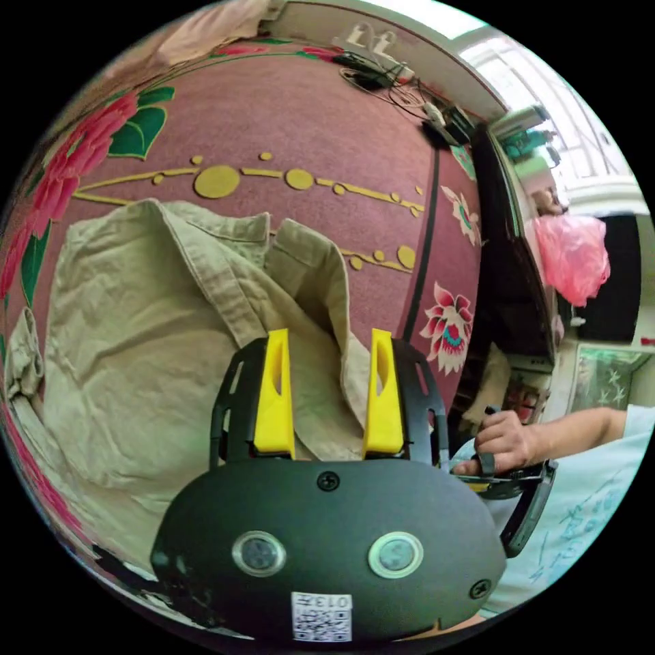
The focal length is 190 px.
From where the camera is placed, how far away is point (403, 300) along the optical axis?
0.819 ft

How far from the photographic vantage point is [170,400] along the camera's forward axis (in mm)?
128

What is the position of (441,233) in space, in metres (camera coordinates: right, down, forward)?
(0.199, -0.177, 0.279)

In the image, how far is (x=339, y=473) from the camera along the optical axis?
0.157 feet

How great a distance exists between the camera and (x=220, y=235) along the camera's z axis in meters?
0.141

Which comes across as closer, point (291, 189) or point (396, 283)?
point (291, 189)

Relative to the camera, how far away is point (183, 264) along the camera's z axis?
123mm

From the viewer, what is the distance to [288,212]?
0.585 ft

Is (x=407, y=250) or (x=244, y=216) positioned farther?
(x=407, y=250)

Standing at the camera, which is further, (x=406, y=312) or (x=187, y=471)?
(x=406, y=312)

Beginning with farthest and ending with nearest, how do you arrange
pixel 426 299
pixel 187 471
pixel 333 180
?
pixel 426 299, pixel 333 180, pixel 187 471

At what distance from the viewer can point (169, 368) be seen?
12.8 cm

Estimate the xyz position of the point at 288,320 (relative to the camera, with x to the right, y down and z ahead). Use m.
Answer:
(-0.033, -0.011, 0.153)

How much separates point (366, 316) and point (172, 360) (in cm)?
20.6

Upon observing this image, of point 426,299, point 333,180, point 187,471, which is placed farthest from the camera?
point 426,299

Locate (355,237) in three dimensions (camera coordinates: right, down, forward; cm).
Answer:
(3.0, -11.5, 21.2)

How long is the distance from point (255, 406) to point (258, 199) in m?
0.198

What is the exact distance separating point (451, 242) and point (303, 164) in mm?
285

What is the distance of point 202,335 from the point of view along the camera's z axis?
13.8cm

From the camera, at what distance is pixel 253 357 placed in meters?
0.096

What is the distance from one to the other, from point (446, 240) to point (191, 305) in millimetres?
387

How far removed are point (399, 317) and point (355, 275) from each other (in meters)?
0.085

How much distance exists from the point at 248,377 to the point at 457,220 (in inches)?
17.75
